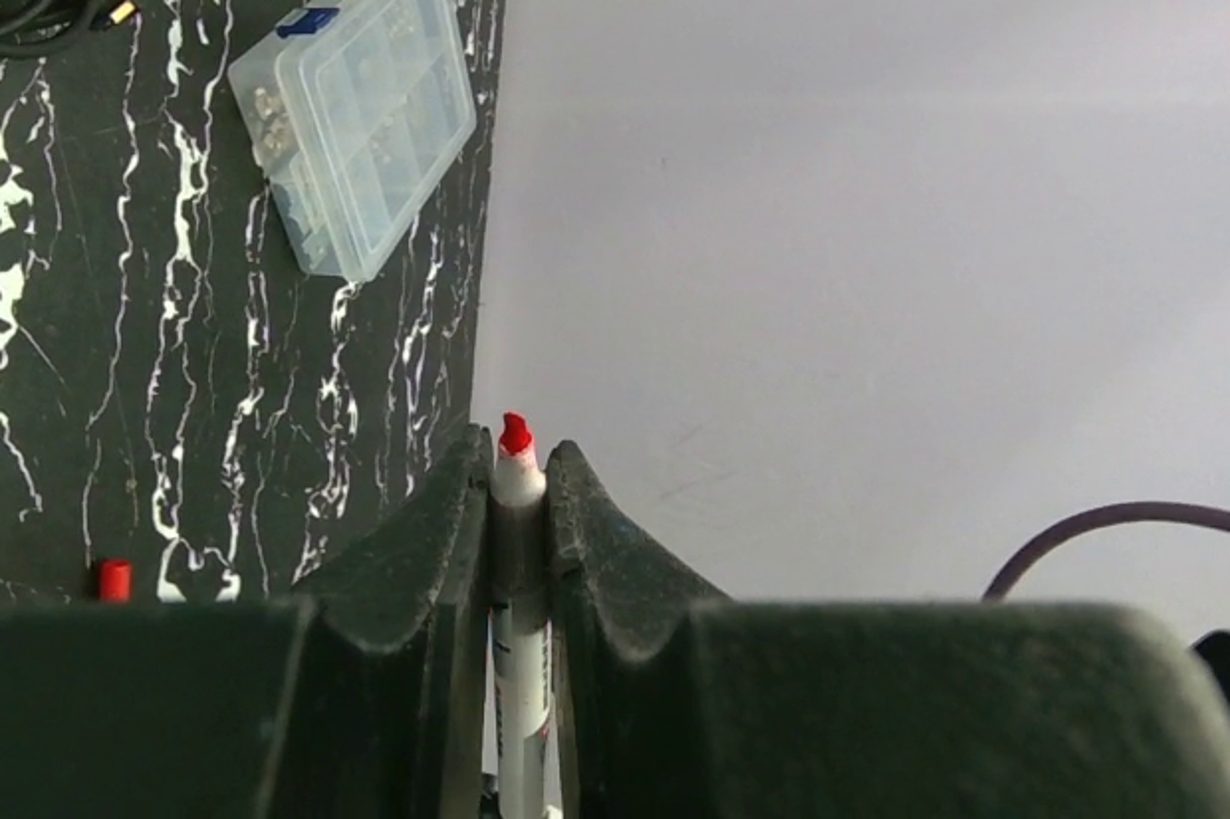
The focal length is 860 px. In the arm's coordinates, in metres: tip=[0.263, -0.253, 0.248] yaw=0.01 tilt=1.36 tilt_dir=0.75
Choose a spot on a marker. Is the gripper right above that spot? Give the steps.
Marker: pixel (520, 480)
Going straight down, the gripper lands: left of the image
Error right in the image: about -0.029 m (measured parallel to the ground, though from here the point appears right of the landing spot)
Error up in the image: about 0.004 m
Image right, in the arm's axes = (cos(yaw), sin(yaw)) = (cos(0.01), sin(0.01)) = (1.000, 0.010)
Image up, in the arm's axes = (-sin(yaw), cos(yaw)) = (-0.010, 1.000)
Move = error right * image right + error up * image up = -0.029 * (1.000, 0.010) + 0.004 * (-0.010, 1.000) = (-0.029, 0.004) m
Goal = tip + move = (0.263, -0.253) + (-0.029, 0.004) = (0.234, -0.249) m
Distance to move = sqrt((-0.029)^2 + 0.004^2) = 0.029 m
Lined up (within 0.02 m)? 0.029 >= 0.02, so no
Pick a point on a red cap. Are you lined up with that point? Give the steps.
Red cap: pixel (112, 570)
Going straight down, the gripper lands: left of the image
Error right in the image: about 0.145 m
Error up in the image: about -0.111 m
Image right, in the arm's axes = (cos(yaw), sin(yaw)) = (cos(0.01), sin(0.01)) = (1.000, 0.010)
Image up, in the arm's axes = (-sin(yaw), cos(yaw)) = (-0.010, 1.000)
Move = error right * image right + error up * image up = 0.145 * (1.000, 0.010) + (-0.111) * (-0.010, 1.000) = (0.146, -0.110) m
Goal = tip + move = (0.263, -0.253) + (0.146, -0.110) = (0.409, -0.363) m
Distance to move = sqrt(0.146^2 + (-0.110)^2) = 0.183 m
Lined up (within 0.02 m)? 0.183 >= 0.02, so no
